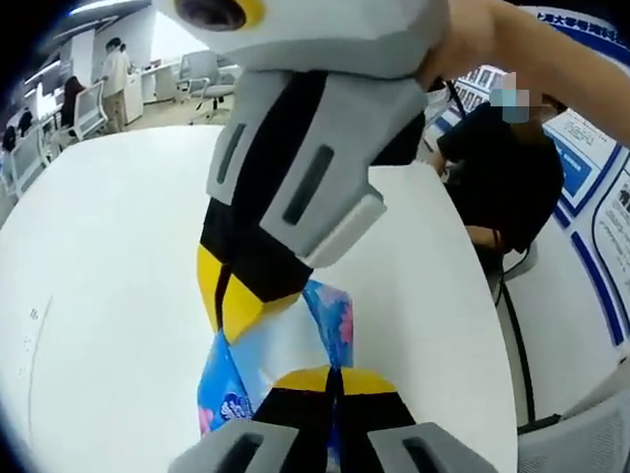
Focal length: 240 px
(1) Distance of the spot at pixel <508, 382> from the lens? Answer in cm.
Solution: Close to 15.6 centimeters.
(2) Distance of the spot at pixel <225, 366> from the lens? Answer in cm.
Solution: Close to 9.9 centimeters.
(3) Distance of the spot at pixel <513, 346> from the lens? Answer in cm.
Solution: Close to 94.7 centimeters.
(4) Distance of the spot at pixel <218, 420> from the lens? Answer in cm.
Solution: Close to 8.6 centimeters.
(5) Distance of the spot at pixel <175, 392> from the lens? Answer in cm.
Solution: Close to 12.7 centimeters.
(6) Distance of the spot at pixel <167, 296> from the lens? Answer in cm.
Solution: Close to 18.2 centimeters.
